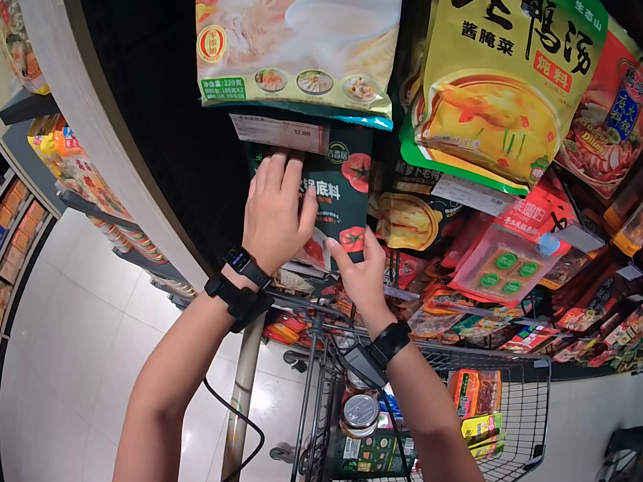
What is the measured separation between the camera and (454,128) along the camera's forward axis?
18.9 cm

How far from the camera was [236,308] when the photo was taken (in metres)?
0.269

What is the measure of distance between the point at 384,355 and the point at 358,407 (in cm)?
31.8

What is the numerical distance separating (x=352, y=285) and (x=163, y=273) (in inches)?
24.54

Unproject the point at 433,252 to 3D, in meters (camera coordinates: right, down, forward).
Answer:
(0.261, 0.026, 0.586)

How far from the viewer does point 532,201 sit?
0.312 meters

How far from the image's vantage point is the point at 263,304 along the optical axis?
33.0 cm

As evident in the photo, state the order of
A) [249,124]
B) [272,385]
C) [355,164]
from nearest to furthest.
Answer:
[249,124] → [355,164] → [272,385]

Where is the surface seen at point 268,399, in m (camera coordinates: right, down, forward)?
(-0.238, 0.735, 1.066)

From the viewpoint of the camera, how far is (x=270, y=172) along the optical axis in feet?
0.922

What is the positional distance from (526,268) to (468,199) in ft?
0.867

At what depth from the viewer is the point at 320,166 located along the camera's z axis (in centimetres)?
29.7

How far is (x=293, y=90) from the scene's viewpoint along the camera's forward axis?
16.8 cm

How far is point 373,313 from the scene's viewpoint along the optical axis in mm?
345

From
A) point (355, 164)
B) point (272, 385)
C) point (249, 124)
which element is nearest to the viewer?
point (249, 124)

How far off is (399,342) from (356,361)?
6.1 cm

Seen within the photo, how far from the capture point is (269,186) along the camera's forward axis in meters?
0.284

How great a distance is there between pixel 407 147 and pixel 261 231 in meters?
0.175

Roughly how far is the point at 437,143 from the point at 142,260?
827mm

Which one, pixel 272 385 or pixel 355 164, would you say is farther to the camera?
pixel 272 385

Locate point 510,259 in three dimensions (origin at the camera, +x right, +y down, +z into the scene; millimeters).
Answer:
(329, 29, 378)
